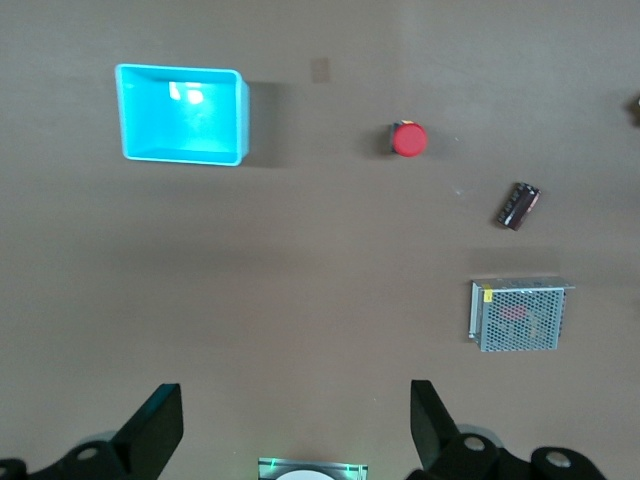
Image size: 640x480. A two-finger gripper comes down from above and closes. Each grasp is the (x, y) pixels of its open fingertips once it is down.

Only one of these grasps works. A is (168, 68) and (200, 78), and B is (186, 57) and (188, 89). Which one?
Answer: B

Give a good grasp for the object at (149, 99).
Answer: [[186, 60], [186, 86]]

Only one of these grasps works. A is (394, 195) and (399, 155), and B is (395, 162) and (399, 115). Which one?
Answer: B

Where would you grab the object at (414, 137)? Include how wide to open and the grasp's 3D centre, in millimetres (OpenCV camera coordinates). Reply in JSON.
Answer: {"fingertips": [[382, 140], [429, 138]], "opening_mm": 57, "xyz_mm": [101, -127, 470]}

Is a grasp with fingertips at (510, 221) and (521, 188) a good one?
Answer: No

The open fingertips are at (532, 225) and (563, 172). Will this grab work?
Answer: No

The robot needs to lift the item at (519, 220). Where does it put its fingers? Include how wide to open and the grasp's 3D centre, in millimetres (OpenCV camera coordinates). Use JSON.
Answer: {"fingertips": [[499, 230], [532, 179]], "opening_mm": 79, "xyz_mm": [263, -54, 527]}

